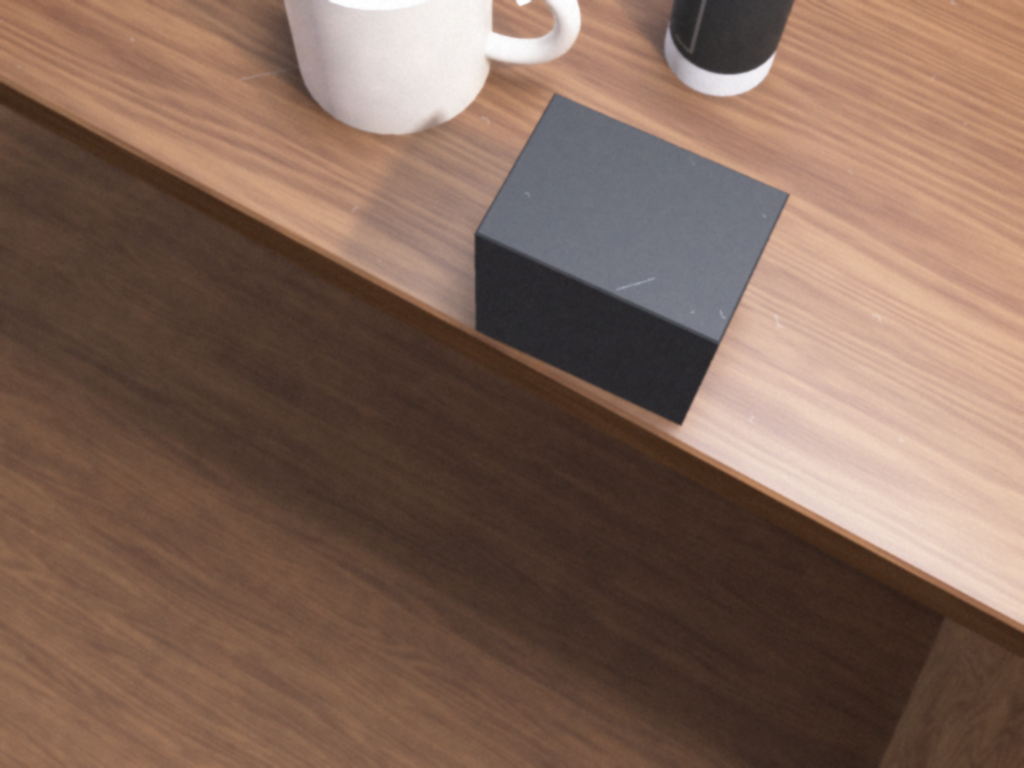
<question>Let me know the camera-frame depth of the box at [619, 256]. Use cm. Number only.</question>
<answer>40.4</answer>
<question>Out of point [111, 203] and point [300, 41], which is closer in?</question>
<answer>point [300, 41]</answer>
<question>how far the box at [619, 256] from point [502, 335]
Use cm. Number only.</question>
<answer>8.3</answer>
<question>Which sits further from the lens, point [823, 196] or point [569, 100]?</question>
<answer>point [823, 196]</answer>
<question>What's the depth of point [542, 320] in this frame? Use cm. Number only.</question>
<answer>44.3</answer>
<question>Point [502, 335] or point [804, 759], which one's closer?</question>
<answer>point [502, 335]</answer>
